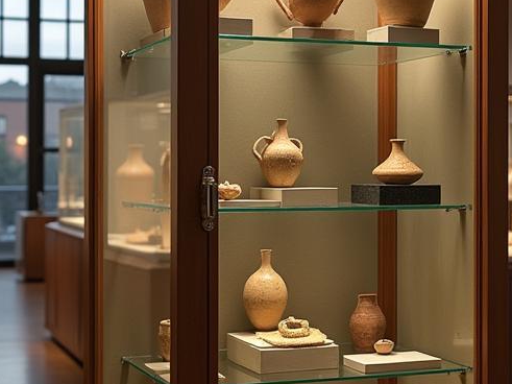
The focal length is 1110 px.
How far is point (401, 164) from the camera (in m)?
3.156
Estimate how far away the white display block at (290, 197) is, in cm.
303.3
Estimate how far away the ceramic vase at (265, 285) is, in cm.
314.5
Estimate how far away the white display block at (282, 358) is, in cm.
295.9
